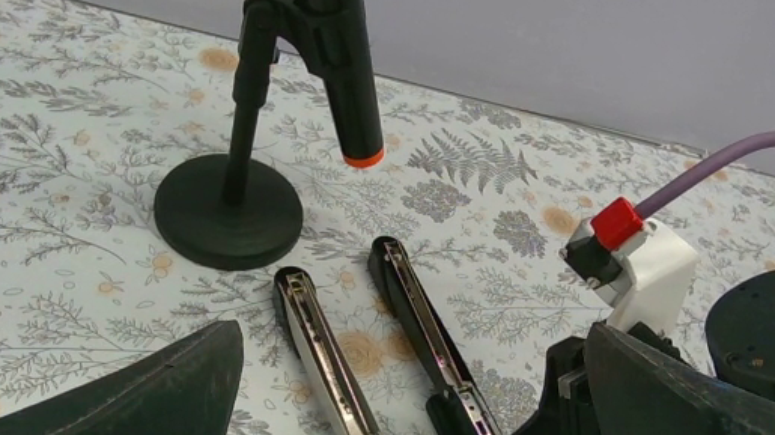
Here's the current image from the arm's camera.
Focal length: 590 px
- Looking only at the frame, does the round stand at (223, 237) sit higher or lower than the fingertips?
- The round stand at (223, 237) is higher in the frame.
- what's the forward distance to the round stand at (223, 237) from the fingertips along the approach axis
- The remaining forward travel before the fingers are even with the round stand at (223, 237) is 21.9 cm.
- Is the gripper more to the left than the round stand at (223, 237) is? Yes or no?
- no
